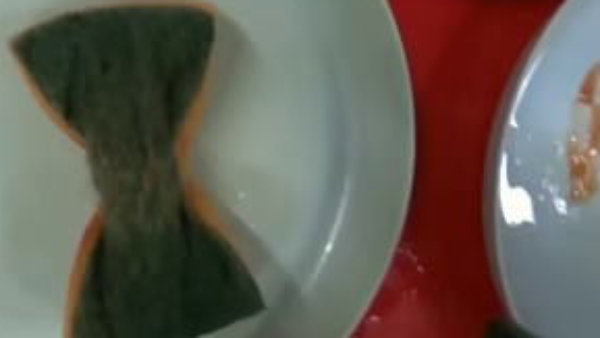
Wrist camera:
Input: Is distance camera to the surface at x=578, y=25 smaller than 10 centimeters? Reply YES or NO.
Output: NO
Input: Which is closer to the camera if you compare the surface at x=320, y=264 and the surface at x=117, y=61?
Output: the surface at x=117, y=61
Input: Can you tell how far the surface at x=196, y=34 is from the camera?
Output: 16.7 centimeters
Input: For the surface at x=594, y=330 and the surface at x=376, y=278, how much farther from the camera is the first?
Output: 4.9 centimeters
